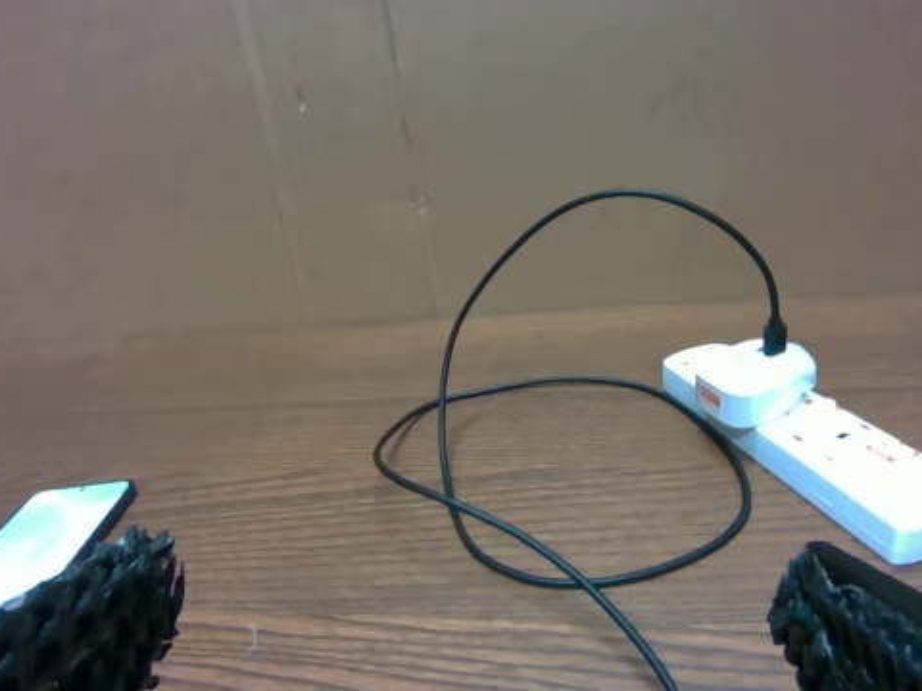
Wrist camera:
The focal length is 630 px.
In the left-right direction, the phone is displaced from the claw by 28.5 centimetres to the left.
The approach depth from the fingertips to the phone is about 24.9 centimetres.
